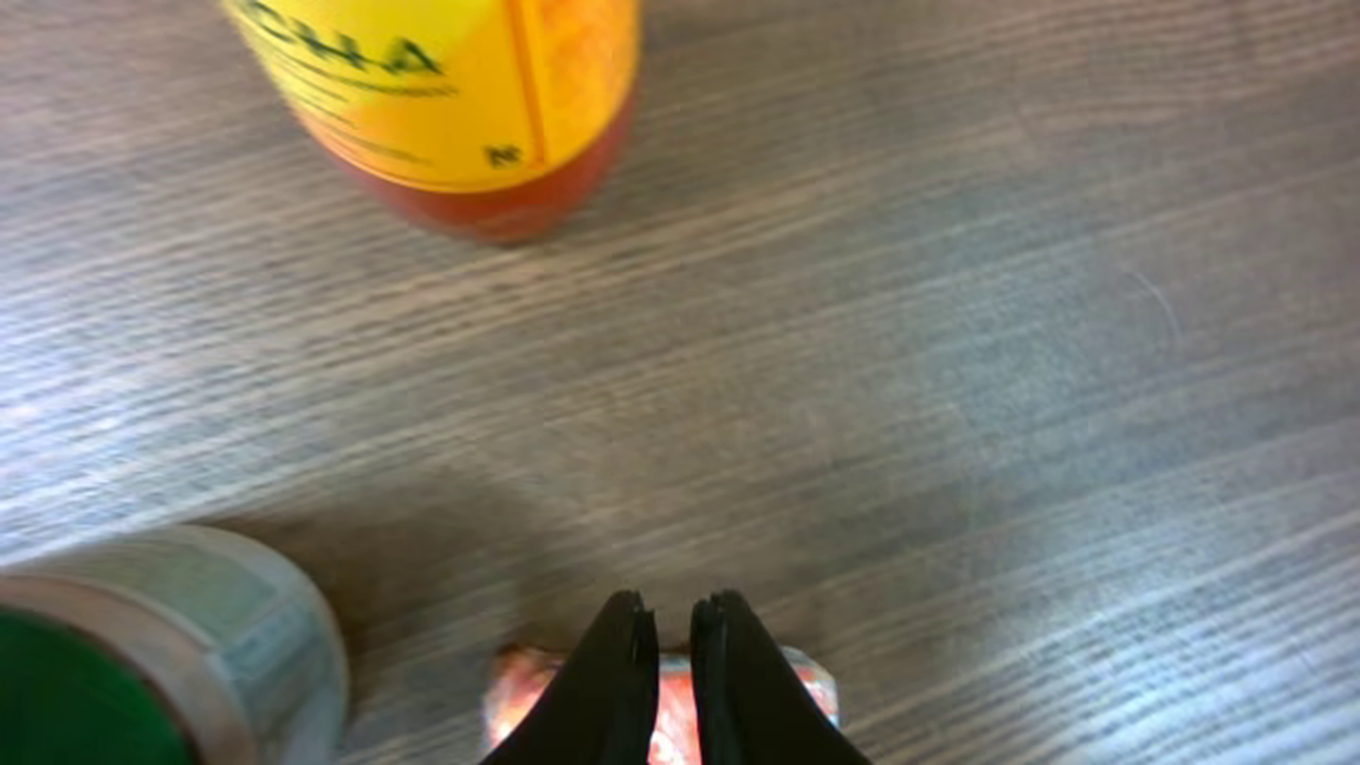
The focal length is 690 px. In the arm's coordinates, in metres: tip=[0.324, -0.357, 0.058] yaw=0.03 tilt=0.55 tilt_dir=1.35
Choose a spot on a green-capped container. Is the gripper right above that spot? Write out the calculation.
Green-capped container: at (149, 647)
Where the gripper would land: (635, 547)
Offset right in the image ≈ -0.071 m
Offset up in the image ≈ -0.004 m
Image right, in the arm's axes = (cos(yaw), sin(yaw)) = (cos(0.03), sin(0.03)) = (1.000, 0.030)
Image up, in the arm's axes = (-sin(yaw), cos(yaw)) = (-0.030, 1.000)
Move = offset right × image right + offset up × image up = -0.071 × (1.000, 0.030) + (-0.004) × (-0.030, 1.000) = (-0.071, -0.006) m
New position = tip + move = (0.324, -0.357) + (-0.071, -0.006) = (0.253, -0.363) m
Distance to move = √((-0.071)² + (-0.006)²) = 0.071 m
Lined up (within 0.02 m)? 0.071 ≥ 0.02, so no
